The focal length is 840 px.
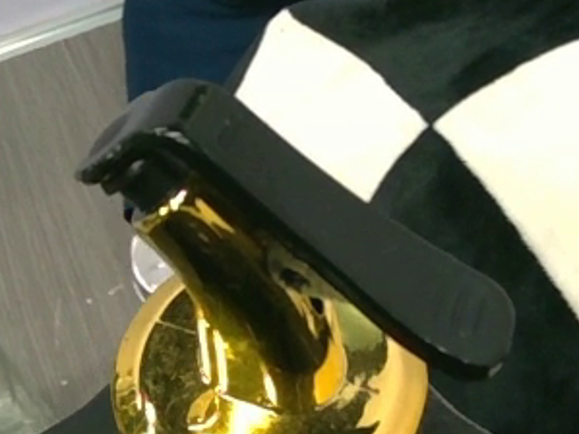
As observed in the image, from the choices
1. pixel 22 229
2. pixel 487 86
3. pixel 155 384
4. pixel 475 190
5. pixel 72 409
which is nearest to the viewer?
pixel 155 384

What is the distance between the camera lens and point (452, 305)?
7.1 centimetres

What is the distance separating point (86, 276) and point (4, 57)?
233 mm

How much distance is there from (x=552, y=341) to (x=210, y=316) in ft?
0.729

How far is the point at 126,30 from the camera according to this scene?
0.648 meters

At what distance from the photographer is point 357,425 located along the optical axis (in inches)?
3.32

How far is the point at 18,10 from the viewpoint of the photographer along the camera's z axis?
738 millimetres

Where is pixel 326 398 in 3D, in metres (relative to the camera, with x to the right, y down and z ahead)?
(0.004, 0.018, 0.084)

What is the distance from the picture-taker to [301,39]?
43.2 centimetres

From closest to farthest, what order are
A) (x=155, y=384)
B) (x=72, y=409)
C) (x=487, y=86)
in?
(x=155, y=384), (x=487, y=86), (x=72, y=409)

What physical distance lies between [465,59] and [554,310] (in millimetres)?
121

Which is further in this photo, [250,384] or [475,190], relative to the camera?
[475,190]

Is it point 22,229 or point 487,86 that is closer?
point 487,86

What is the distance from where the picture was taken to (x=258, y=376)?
8.3 cm

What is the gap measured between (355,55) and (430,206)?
10.7 cm

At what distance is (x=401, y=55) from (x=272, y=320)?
0.316 metres

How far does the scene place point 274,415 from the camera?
0.279ft

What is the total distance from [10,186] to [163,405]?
1.717 feet

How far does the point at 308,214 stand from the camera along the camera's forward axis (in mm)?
69

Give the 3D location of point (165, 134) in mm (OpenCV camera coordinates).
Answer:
(-10, -6, 65)

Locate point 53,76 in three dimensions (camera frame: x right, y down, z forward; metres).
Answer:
(-0.180, -0.106, 0.642)

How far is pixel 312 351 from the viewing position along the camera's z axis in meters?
0.081
